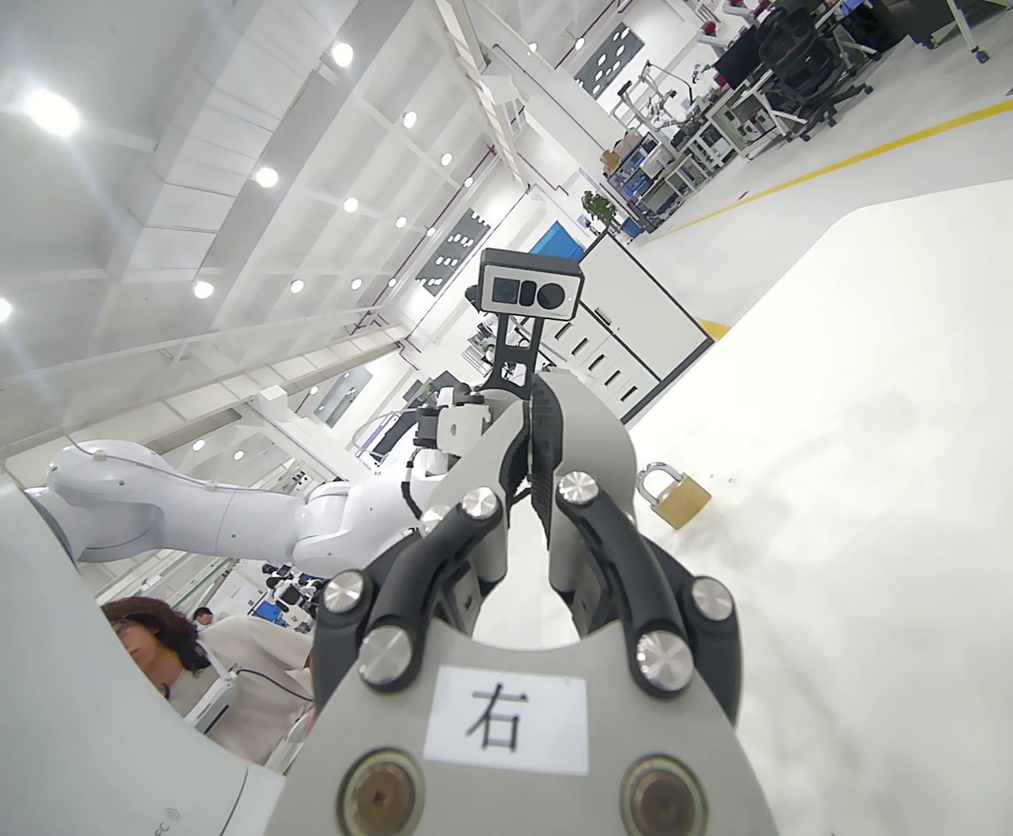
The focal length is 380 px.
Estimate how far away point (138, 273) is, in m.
2.988
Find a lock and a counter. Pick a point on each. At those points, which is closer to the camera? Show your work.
Lock: at (677, 498), depth ≈ 32.9 cm
Counter: at (872, 514), depth ≈ 20.8 cm
Depths: 20.8 < 32.9
Closer to the camera: counter
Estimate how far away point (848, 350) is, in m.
0.305
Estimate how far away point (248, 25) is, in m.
2.234
